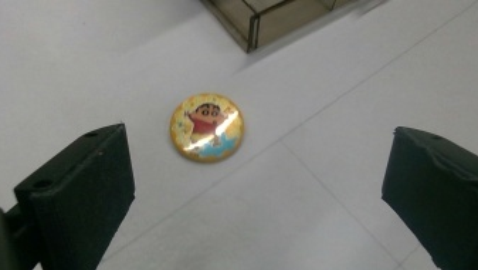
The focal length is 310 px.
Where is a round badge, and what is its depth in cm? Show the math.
Pixel: (206, 127)
Edge pixels: (170, 127), (243, 127)
Apparent size = 243 - 170 = 73 px
Physical size ≈ 4.2 cm
Depth = focal length * physical size / apparent size = 310 * 4.2 / 73 = 17.8 cm
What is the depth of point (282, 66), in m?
0.210
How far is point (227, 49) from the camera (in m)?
0.216
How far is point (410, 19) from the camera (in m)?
0.232
